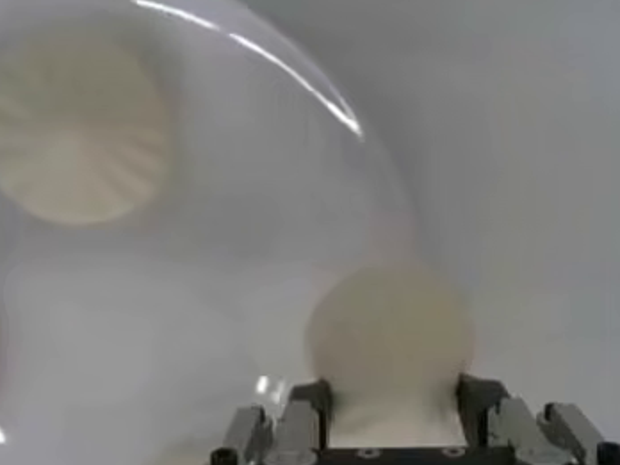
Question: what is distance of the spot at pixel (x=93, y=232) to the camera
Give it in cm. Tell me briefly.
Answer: 27 centimetres, roughly.

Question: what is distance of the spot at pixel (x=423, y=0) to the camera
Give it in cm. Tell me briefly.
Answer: 33 centimetres, roughly.

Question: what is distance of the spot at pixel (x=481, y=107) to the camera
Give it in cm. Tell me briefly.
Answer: 34 centimetres, roughly.

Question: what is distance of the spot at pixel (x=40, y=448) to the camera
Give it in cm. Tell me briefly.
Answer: 27 centimetres, roughly.

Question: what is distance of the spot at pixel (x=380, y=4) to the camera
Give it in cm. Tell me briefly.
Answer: 32 centimetres, roughly.

